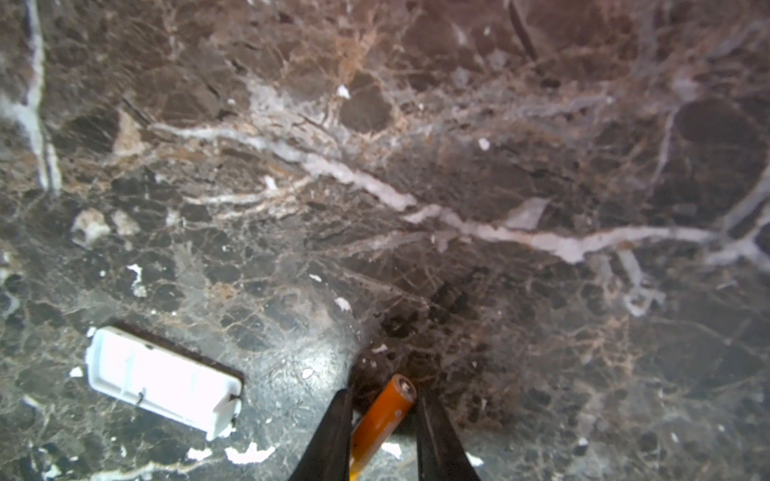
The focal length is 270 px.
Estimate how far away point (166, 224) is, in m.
0.098
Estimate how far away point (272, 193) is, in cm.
9.2
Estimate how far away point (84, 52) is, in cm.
9.3
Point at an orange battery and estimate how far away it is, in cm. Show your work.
Pixel: (381, 420)
Endpoints: (362, 417), (388, 436)
Apparent span = sqrt((388 - 362)**2 + (436 - 417)**2) = 32 px
Actual span ~ 1.1 cm
Distance from the camera = focal length * actual span / apparent span = 270 * 1.1 / 32 = 9.3 cm
